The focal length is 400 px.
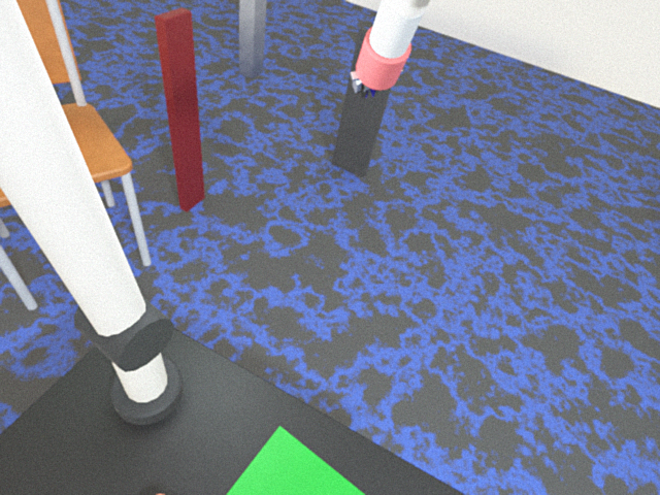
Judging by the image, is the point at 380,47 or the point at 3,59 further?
the point at 380,47

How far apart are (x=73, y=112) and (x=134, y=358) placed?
48.75 inches

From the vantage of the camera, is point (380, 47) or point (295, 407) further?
point (295, 407)

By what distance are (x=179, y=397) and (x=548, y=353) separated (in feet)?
4.79

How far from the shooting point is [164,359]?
626 mm

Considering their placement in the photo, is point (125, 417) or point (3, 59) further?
point (125, 417)

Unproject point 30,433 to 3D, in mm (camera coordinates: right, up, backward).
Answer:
(-414, -257, -559)

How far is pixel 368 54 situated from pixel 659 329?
192.8 centimetres

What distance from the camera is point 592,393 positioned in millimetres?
1486

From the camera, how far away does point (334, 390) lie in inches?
52.36

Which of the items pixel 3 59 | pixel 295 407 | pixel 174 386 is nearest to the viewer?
pixel 3 59

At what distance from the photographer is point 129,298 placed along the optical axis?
41.9 cm

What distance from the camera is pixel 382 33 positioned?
54.0 cm

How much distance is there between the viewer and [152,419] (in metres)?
0.58

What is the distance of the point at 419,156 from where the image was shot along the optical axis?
94.59 inches

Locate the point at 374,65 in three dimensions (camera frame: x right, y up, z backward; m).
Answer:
(0.065, 0.263, -0.585)

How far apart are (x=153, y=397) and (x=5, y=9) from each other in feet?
1.66

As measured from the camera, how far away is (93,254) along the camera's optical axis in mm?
348

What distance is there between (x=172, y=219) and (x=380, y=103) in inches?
41.68

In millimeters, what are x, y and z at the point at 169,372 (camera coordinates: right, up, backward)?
(-243, -190, -613)

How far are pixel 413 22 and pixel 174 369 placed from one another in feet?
1.95

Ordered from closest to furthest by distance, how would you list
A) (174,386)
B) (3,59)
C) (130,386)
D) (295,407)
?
(3,59), (130,386), (174,386), (295,407)

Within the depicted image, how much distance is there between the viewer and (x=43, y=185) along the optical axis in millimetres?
282
